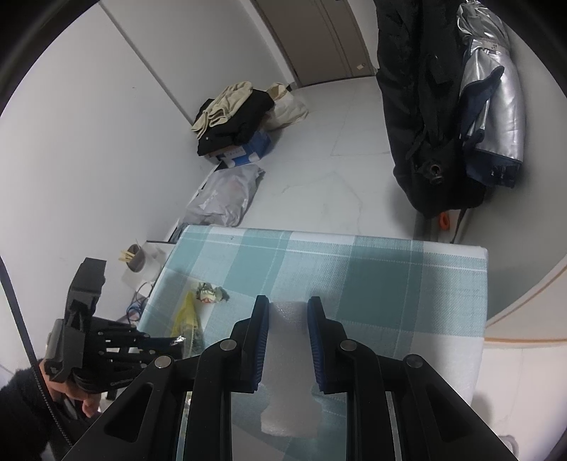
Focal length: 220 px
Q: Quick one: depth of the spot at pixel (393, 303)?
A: 165 mm
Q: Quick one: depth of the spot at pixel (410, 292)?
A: 162 mm
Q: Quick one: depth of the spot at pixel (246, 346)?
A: 79 mm
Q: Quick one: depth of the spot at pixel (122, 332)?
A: 189 mm
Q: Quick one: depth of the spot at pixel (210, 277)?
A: 272 mm
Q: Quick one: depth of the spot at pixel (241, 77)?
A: 1330 mm
